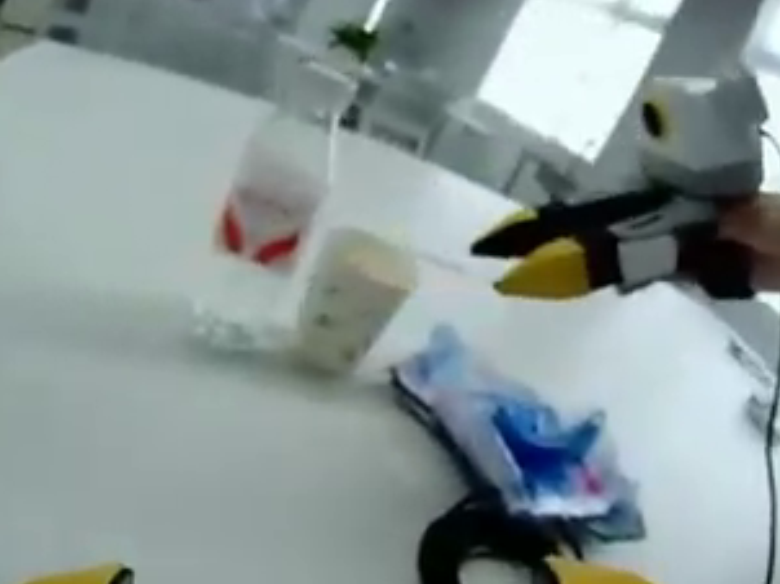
Cutting away the image from the top down, is the blue-and-white plastic packet at pixel (x=515, y=440) gone before the paper cup?
Answer:
No.
Counting items across the picture from one side, which side, left or right, should you count from for the blue-and-white plastic packet at pixel (x=515, y=440) to be counted after the paper cup?
Answer:
Left.
Which side edge of the image, left or right, would the blue-and-white plastic packet at pixel (x=515, y=440) reach first if pushed sideways along the shortest route out?
Answer:
Right.
Trimming the image upward from its lower edge, which of the paper cup or the blue-and-white plastic packet at pixel (x=515, y=440) is the last to be trimmed off?
Answer:
The paper cup.
